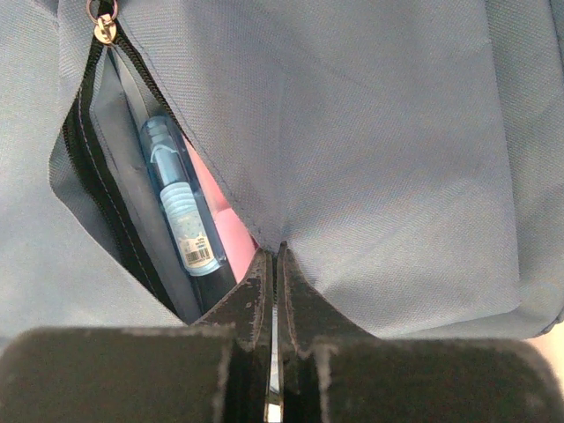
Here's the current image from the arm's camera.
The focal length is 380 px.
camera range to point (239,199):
16.9 centimeters
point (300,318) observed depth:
8.2 centimeters
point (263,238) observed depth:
17.6 centimeters
